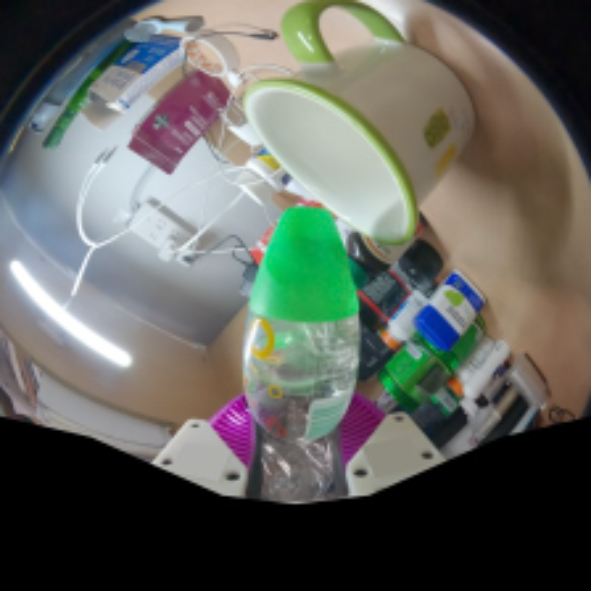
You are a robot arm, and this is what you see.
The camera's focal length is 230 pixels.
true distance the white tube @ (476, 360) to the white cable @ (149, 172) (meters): 0.718
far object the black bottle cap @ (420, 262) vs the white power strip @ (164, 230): white power strip
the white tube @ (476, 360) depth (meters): 0.255
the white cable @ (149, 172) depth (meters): 0.383
